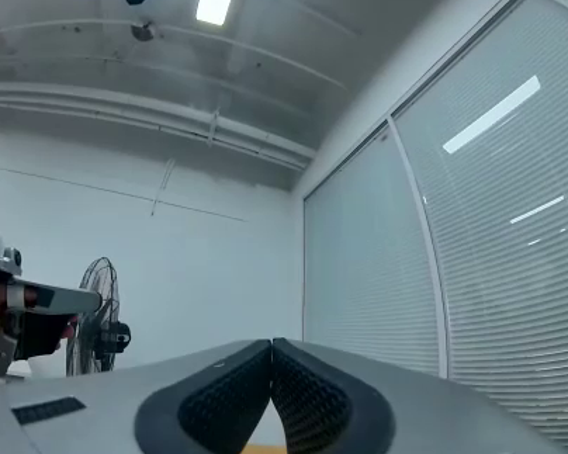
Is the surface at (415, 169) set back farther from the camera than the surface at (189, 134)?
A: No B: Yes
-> A
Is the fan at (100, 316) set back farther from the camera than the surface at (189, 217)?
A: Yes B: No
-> B
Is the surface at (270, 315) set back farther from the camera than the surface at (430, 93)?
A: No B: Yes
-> B
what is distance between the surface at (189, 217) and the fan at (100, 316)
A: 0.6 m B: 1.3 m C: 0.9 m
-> B
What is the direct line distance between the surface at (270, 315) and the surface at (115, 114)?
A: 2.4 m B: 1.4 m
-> A
